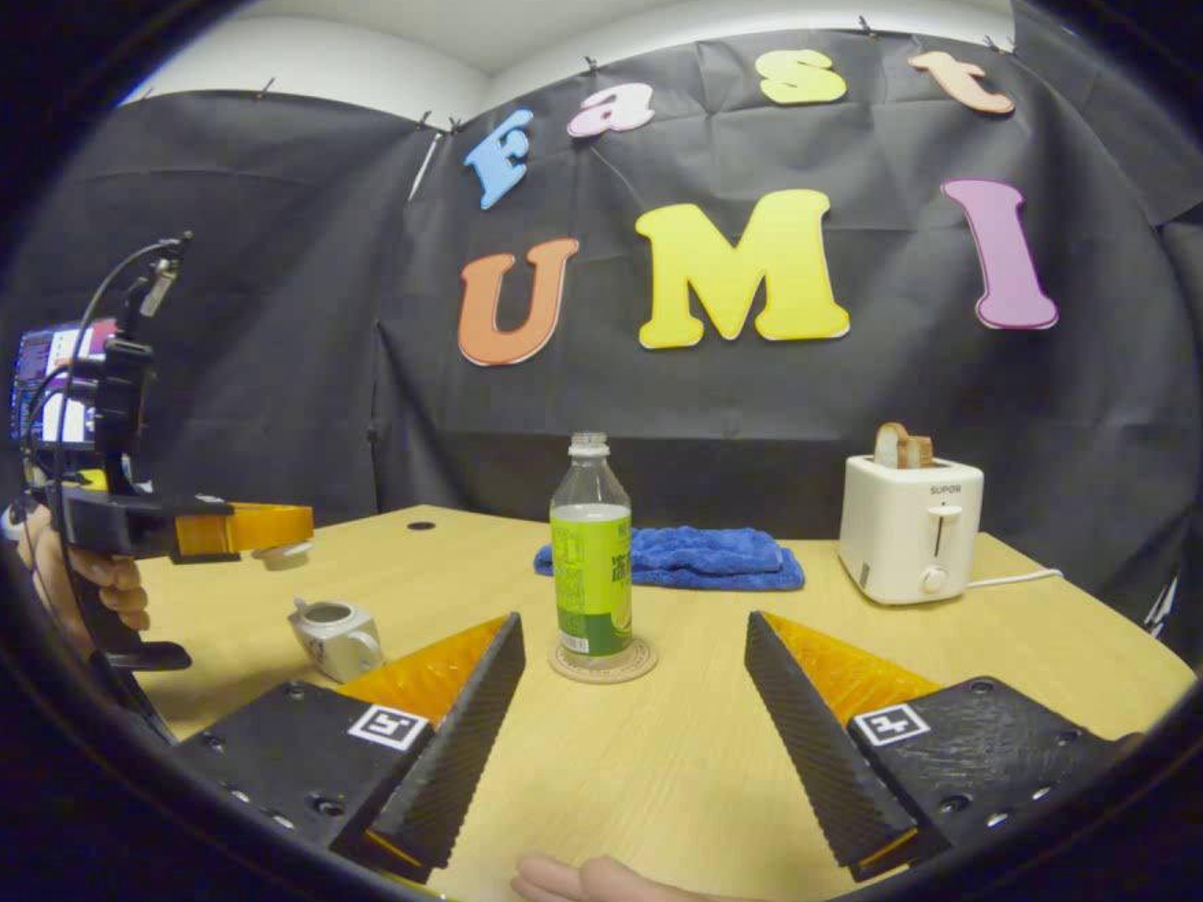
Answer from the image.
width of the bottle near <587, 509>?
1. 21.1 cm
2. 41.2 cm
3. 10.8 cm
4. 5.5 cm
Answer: 4
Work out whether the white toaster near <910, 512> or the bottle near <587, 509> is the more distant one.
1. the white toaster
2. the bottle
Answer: 1
